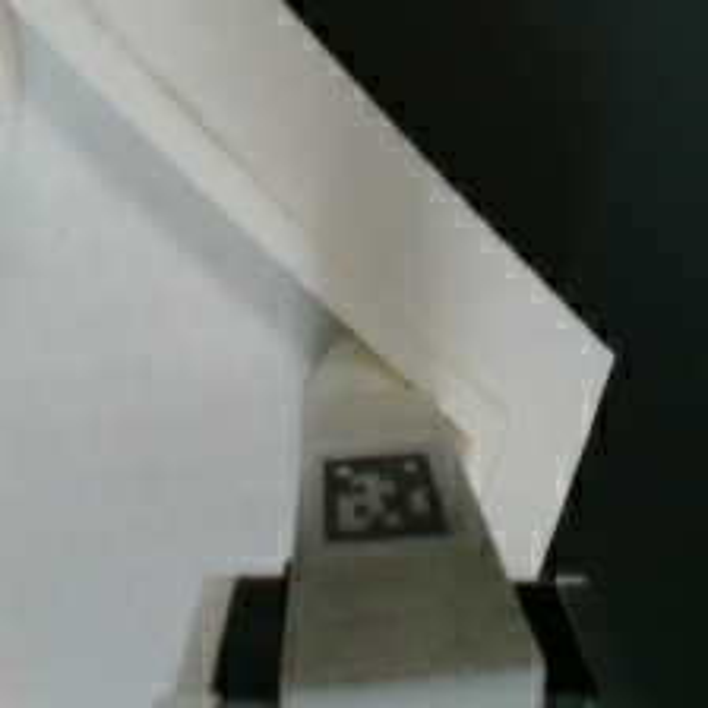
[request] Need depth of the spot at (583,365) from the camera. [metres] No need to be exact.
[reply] Estimated at 0.12 metres.
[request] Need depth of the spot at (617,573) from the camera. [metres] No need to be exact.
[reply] Estimated at 0.17 metres.
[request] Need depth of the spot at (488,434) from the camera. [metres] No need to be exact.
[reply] Estimated at 0.12 metres.
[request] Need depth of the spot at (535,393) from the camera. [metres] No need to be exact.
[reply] Estimated at 0.12 metres.
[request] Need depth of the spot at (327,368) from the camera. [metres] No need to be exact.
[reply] Estimated at 0.13 metres.
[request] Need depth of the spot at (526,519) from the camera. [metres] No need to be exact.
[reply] Estimated at 0.13 metres.
